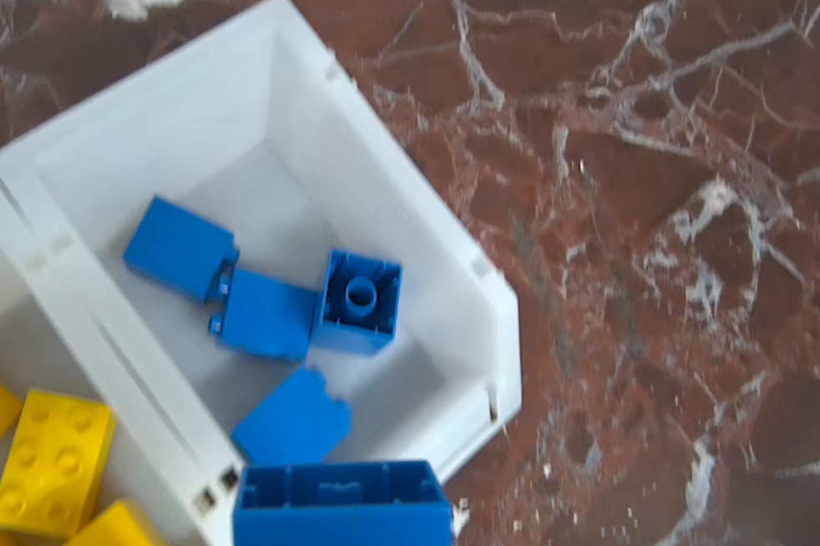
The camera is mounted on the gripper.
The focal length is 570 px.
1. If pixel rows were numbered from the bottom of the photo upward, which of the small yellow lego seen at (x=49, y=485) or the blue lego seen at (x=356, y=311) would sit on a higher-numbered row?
The blue lego.
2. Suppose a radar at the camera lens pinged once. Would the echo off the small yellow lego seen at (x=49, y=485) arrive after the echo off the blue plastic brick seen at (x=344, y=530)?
Yes.
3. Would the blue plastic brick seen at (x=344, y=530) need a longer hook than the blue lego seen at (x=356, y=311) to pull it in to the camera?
No.
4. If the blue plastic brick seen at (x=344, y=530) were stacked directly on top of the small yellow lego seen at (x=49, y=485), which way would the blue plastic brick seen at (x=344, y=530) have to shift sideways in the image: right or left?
Left.
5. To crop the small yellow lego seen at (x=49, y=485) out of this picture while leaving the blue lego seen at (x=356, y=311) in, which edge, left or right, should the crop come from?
Left.
